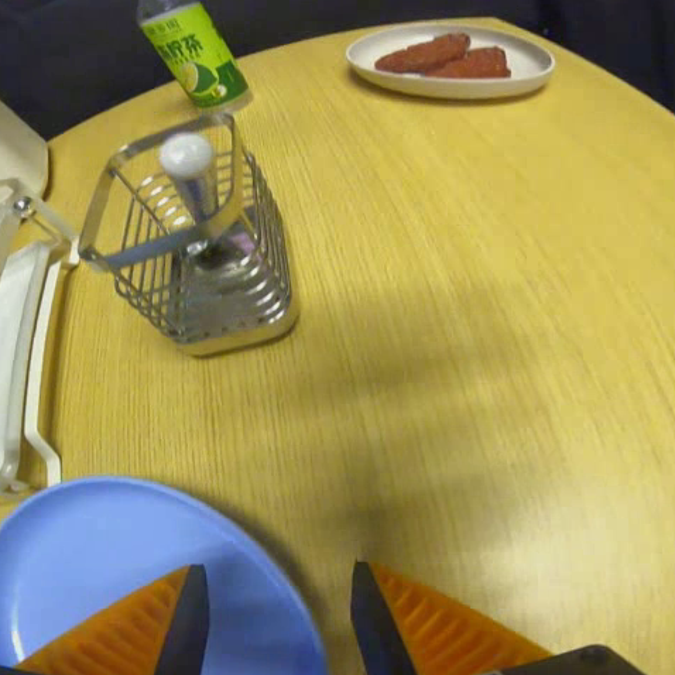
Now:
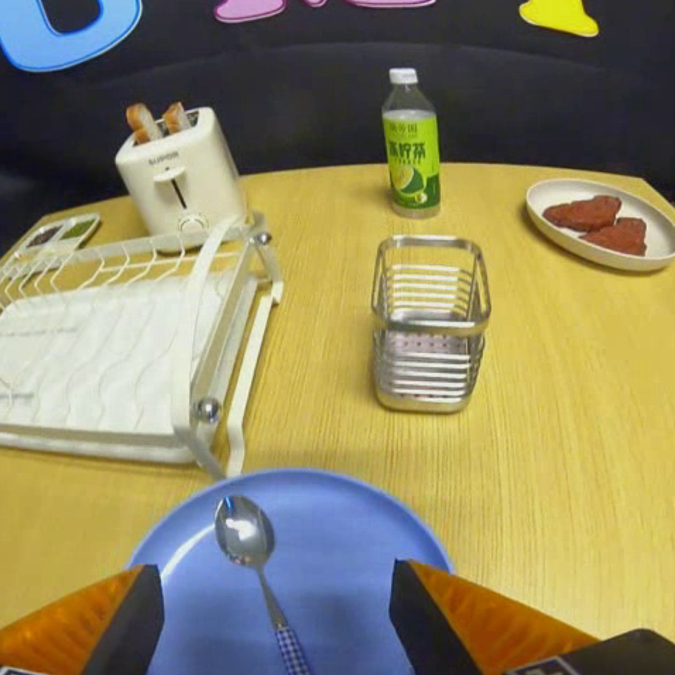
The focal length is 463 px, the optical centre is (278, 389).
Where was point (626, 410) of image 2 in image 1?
[533, 271]
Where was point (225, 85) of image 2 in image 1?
out of view
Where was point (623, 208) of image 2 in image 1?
[472, 41]
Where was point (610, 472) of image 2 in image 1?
[532, 369]
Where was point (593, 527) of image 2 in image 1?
[524, 459]
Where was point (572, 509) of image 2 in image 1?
[484, 438]
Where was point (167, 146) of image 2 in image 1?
out of view
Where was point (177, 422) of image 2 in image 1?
out of view
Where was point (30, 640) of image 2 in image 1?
on the gripper
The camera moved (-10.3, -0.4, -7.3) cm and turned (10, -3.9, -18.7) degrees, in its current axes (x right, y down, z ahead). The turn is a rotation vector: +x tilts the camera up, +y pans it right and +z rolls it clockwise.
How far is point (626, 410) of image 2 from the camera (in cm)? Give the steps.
In image 1: (533, 271)
Lens distortion: too large to triangulate
Depth ≈ 26.8 cm
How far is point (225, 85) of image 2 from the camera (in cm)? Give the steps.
In image 1: out of view, so can't triangulate
Depth ≈ 59.3 cm
